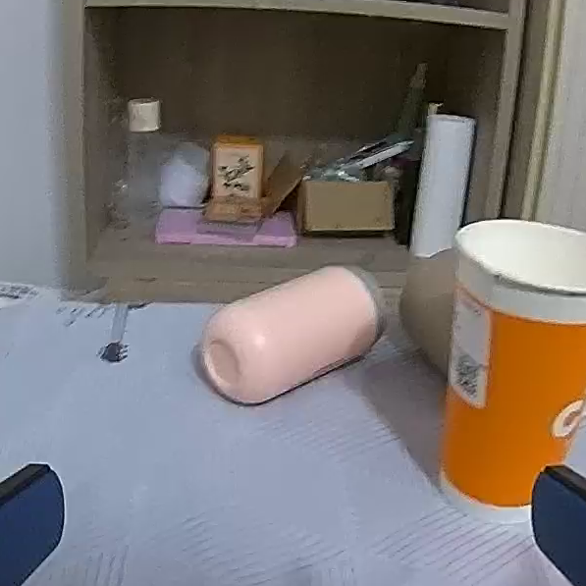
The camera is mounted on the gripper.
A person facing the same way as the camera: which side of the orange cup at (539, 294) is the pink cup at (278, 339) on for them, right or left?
left
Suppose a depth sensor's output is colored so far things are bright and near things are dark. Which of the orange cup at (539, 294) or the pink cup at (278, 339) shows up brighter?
the pink cup
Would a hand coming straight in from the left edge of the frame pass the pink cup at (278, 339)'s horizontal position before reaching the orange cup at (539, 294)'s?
yes
